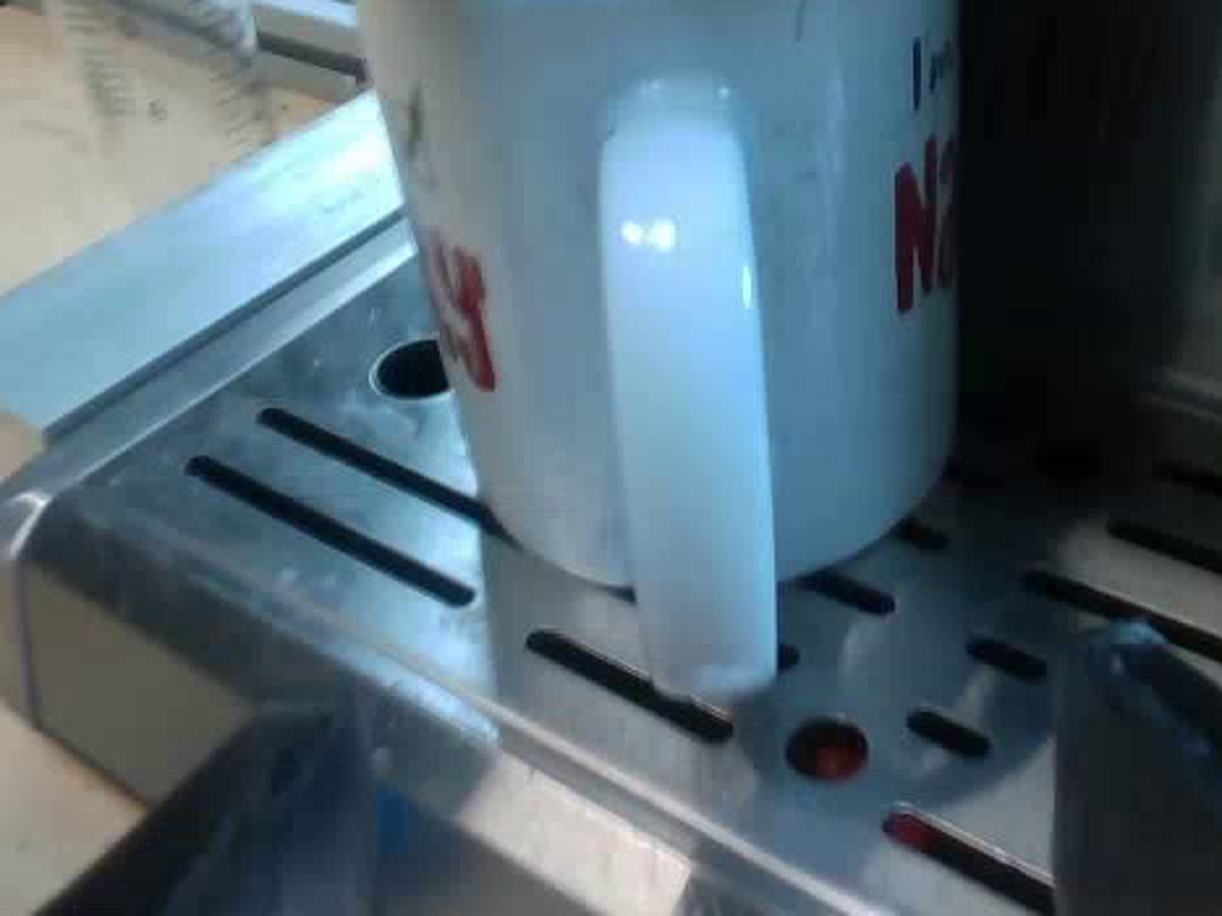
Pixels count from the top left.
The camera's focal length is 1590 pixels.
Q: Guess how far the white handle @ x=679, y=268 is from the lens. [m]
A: 0.163 metres.
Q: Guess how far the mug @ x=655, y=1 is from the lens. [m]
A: 0.176 metres.
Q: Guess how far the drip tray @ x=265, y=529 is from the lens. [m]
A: 0.260 metres.
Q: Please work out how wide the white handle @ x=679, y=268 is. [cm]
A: 1.6 centimetres.
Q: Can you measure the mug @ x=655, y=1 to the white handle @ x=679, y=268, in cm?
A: 3.4 centimetres.
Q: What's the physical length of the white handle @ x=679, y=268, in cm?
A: 7.1 centimetres.
